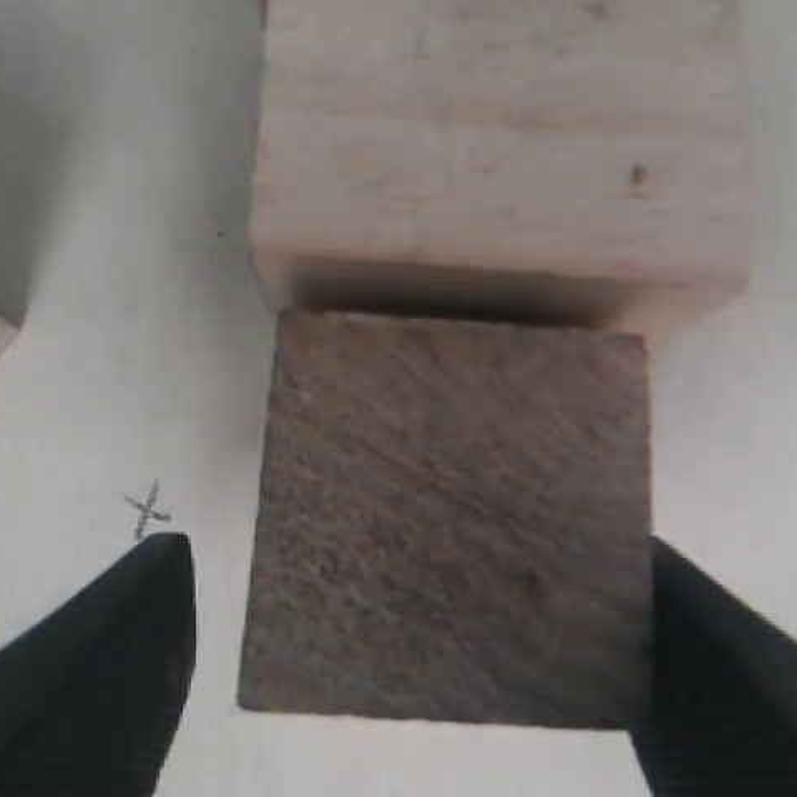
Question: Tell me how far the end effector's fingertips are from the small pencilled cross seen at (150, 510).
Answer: 5.4 cm

